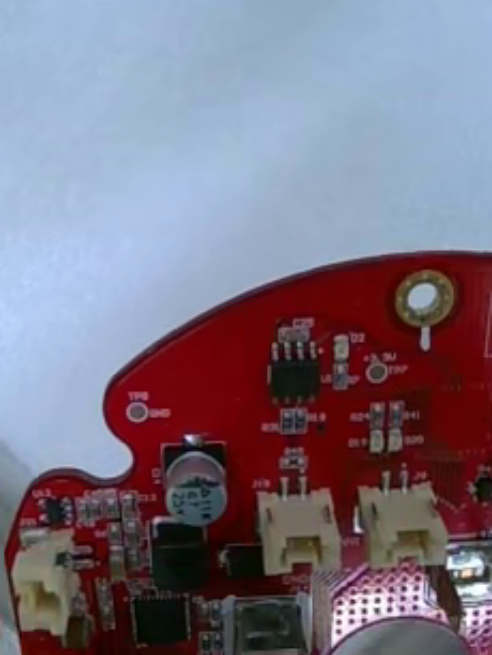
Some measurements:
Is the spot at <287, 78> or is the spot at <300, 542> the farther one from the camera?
the spot at <287, 78>
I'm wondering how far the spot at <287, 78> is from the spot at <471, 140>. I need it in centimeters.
4.6 cm
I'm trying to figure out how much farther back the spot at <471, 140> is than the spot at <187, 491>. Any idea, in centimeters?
9.1 cm
